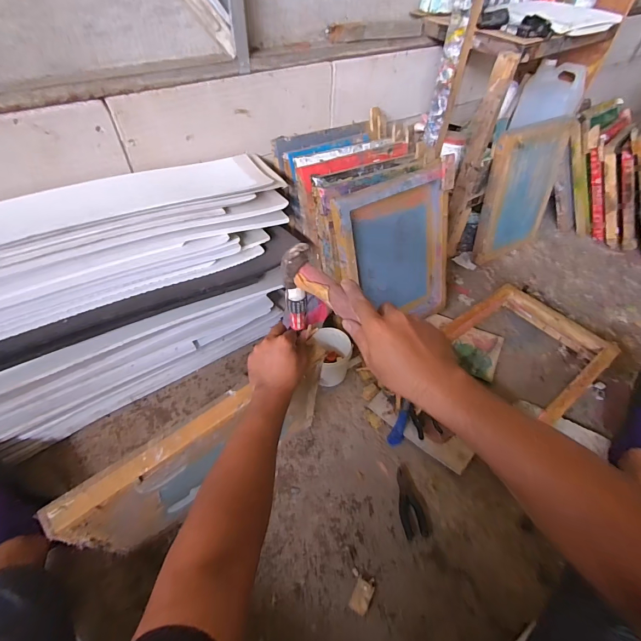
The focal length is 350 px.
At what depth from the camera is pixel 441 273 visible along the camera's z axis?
1.102 metres

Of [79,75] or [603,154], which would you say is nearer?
[79,75]

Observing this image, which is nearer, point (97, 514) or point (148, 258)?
point (97, 514)

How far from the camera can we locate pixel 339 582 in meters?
0.679

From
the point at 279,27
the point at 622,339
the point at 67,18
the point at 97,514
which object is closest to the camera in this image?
the point at 97,514

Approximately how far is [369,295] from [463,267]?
48.7 cm

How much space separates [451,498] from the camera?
2.582 ft

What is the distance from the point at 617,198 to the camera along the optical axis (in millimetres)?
1281

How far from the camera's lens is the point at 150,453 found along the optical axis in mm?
501

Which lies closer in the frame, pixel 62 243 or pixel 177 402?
pixel 62 243

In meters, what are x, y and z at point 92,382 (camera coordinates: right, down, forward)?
(-0.547, 0.149, 0.850)

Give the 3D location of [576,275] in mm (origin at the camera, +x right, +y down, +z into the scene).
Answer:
(947, -167, 1310)

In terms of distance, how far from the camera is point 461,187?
112.4 centimetres

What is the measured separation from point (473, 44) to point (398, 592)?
1299 millimetres

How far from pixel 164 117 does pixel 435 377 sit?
84.2 centimetres

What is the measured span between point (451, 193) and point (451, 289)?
1.059 ft

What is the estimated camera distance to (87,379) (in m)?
0.841

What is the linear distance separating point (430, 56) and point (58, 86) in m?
1.012

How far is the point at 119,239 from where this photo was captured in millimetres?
764

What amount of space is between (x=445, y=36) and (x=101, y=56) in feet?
2.835

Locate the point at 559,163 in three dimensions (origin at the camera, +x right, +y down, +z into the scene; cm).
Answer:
(83.2, -54.6, 123.3)

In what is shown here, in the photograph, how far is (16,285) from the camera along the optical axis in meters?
0.687

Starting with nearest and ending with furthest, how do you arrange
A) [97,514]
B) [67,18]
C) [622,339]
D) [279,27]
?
1. [97,514]
2. [67,18]
3. [279,27]
4. [622,339]
